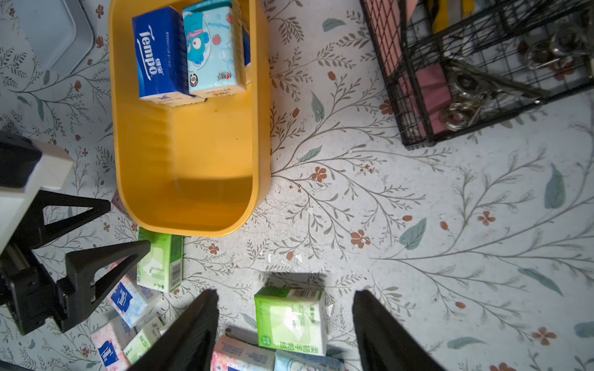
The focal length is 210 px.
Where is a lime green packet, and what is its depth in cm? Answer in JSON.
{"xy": [289, 309], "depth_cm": 21.6}
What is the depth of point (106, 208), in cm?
27.0
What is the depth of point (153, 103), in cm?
24.8
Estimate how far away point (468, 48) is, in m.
0.180
